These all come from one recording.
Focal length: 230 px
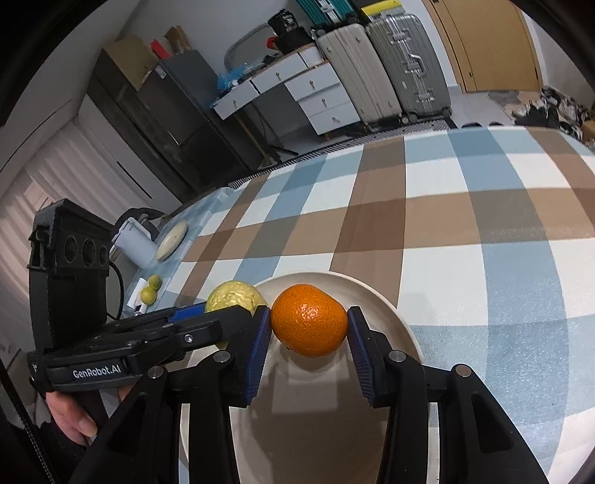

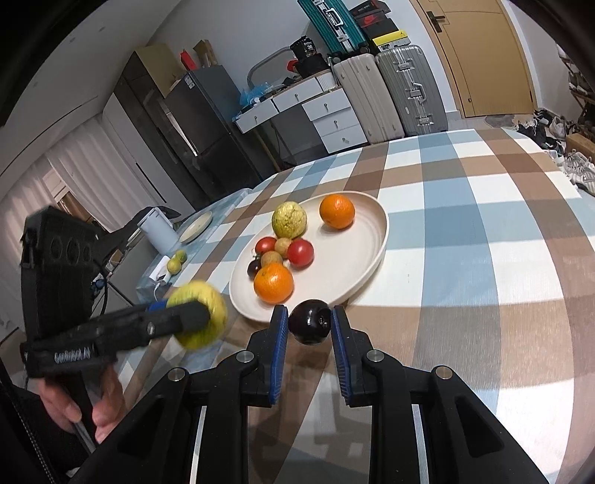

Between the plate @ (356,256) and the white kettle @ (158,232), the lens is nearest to the plate.
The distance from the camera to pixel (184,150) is 2414mm.
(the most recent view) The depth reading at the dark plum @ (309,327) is 121mm.
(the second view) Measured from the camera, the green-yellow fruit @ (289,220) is 296mm away.
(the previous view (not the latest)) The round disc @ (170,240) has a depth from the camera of 808mm.
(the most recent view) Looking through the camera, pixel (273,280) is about 226mm away.
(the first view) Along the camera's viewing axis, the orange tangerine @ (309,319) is 106mm out.
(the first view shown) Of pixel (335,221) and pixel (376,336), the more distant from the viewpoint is pixel (335,221).
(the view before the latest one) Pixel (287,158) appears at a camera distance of 2068mm.
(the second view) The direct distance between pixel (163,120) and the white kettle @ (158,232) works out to 2237mm.
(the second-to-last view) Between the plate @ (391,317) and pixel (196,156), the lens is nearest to the plate @ (391,317).
